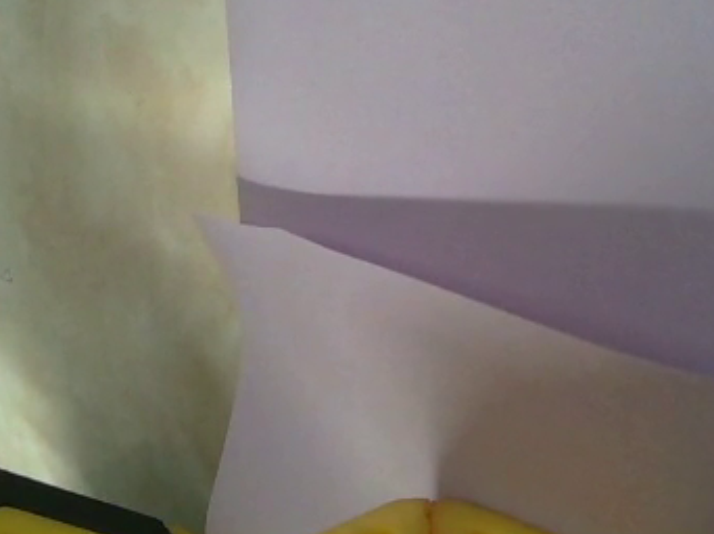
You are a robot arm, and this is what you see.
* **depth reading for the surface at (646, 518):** 74 millimeters
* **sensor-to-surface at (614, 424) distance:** 75 millimeters
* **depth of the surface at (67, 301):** 175 millimeters
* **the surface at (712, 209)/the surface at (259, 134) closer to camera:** the surface at (712, 209)
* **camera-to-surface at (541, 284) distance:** 78 millimeters
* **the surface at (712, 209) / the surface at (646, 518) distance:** 30 millimeters
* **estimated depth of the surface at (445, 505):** 89 millimeters
